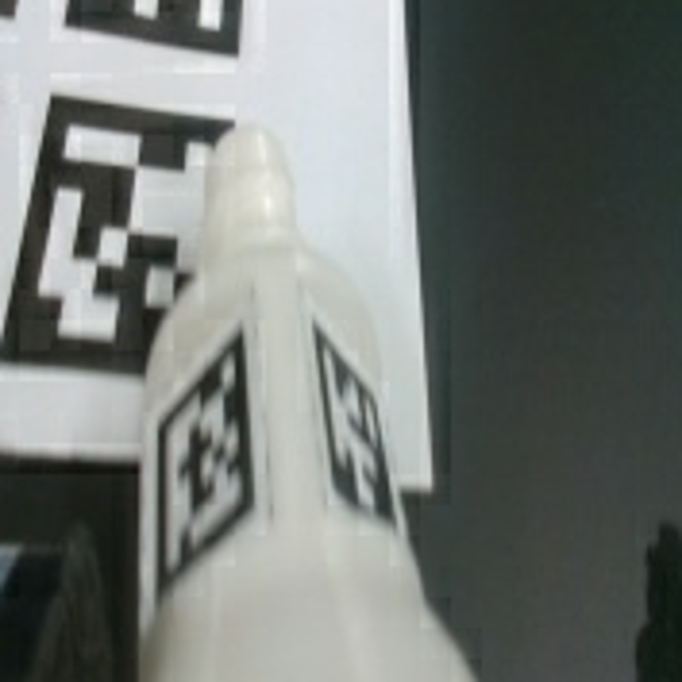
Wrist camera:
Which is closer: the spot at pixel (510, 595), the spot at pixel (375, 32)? The spot at pixel (510, 595).
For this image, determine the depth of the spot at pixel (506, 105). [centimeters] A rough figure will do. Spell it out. Eighteen centimetres.
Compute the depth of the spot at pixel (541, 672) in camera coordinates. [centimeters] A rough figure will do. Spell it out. Thirteen centimetres.
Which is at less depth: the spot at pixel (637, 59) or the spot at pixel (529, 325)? The spot at pixel (529, 325).
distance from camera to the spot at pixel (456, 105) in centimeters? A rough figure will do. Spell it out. Eighteen centimetres.
